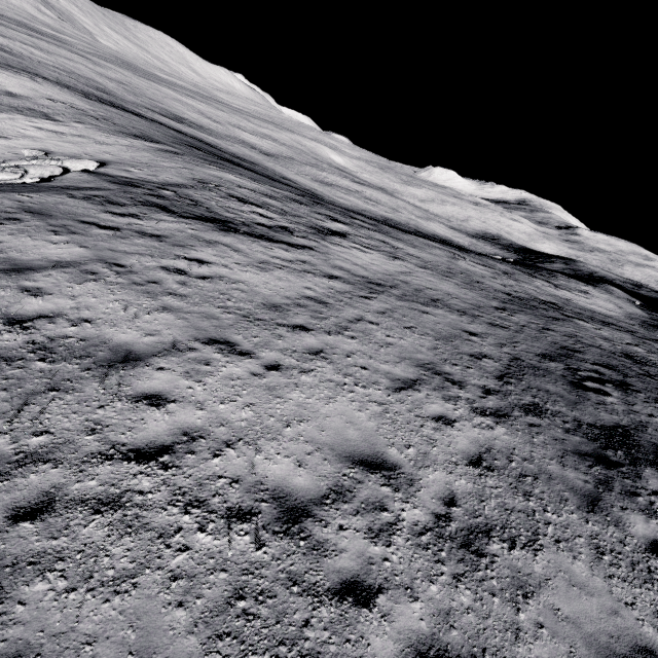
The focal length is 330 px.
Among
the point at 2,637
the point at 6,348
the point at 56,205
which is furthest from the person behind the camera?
the point at 56,205

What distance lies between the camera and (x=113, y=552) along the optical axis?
3695 mm

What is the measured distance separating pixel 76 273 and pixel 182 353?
378cm

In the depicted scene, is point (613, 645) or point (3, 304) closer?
point (613, 645)

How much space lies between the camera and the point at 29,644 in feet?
9.73

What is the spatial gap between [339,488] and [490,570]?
244 centimetres

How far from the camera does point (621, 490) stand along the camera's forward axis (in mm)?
6820

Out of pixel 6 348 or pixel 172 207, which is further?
pixel 172 207

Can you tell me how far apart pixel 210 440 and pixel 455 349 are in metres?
8.21

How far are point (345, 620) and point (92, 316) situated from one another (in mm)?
6946

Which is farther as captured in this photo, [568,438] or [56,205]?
[56,205]

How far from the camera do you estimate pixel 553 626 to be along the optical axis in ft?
14.3

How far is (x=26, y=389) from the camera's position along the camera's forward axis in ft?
16.5

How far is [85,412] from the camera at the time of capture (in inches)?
194

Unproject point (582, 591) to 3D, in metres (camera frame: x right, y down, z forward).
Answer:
(3.74, 3.88, 4.86)

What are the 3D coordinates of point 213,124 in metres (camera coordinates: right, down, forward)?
(-26.02, -45.90, 74.00)

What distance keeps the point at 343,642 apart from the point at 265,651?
33.8 inches

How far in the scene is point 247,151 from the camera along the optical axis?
61344mm

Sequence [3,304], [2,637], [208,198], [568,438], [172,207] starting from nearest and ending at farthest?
[2,637], [3,304], [568,438], [172,207], [208,198]

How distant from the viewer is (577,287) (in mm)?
38125

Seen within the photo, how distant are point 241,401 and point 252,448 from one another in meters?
1.01

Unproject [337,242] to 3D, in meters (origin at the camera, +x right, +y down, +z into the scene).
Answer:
(0.46, -4.59, 17.39)

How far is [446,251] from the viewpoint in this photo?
27266 mm
